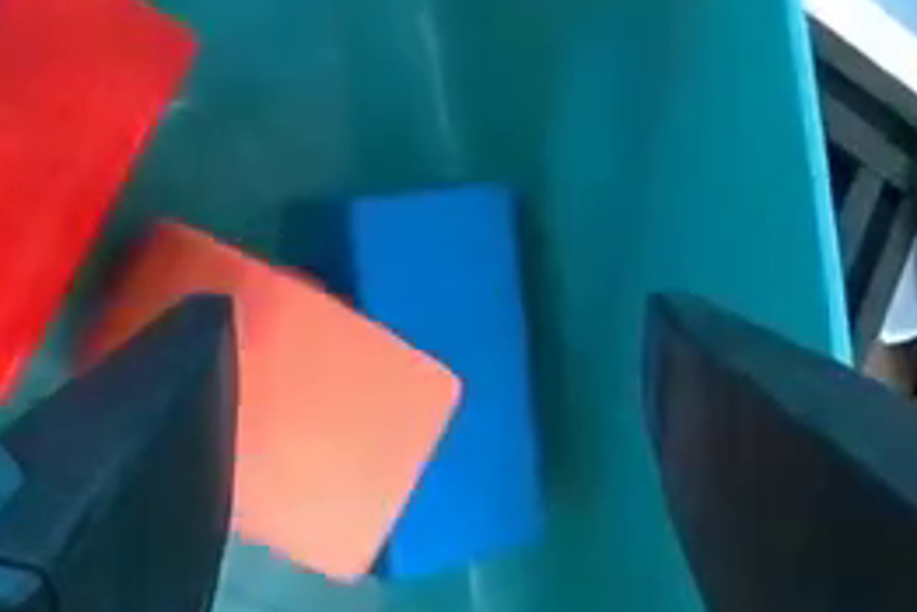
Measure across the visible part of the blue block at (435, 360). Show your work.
Real span: about 6.1 cm
Endpoints: (397, 195), (482, 556)
Span in pixels = sqrt((482 - 397)^2 + (556 - 195)^2) = 371 px
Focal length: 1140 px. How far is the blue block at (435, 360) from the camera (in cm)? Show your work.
Depth = focal length * real span / span in pixels = 1140 * 6.1 / 371 = 18.7 cm
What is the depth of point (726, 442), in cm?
8.7
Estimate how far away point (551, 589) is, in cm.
20.9
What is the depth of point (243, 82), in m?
0.204
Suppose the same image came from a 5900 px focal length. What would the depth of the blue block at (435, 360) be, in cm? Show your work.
Depth = focal length * real span / span in pixels = 5900 * 6.1 / 371 = 97.0 cm
